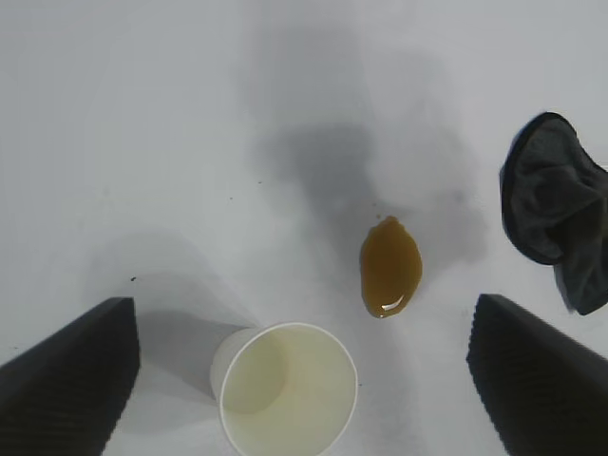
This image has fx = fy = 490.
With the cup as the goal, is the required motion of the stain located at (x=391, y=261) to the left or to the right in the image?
left

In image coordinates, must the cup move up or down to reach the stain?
up

